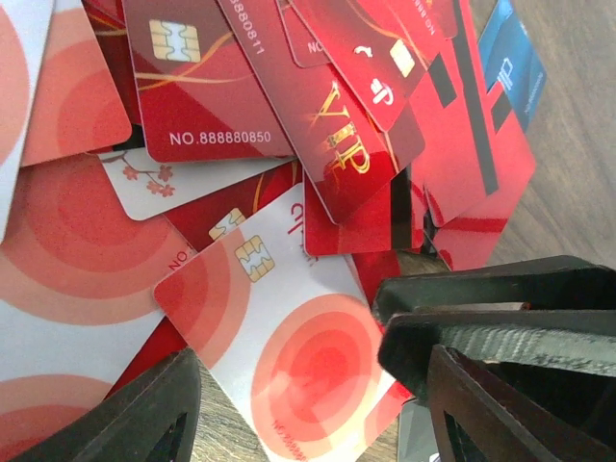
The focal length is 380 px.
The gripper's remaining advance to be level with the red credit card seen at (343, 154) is 4.5 centimetres.
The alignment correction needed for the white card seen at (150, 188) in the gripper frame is 3.9 centimetres left and 4.4 centimetres up.
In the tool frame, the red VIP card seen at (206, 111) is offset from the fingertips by 2.6 centimetres left, 6.0 centimetres up and 2.4 centimetres forward.
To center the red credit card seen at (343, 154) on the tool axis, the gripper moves 0.9 centimetres right and 4.5 centimetres up.
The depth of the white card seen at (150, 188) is 9.0 centimetres.
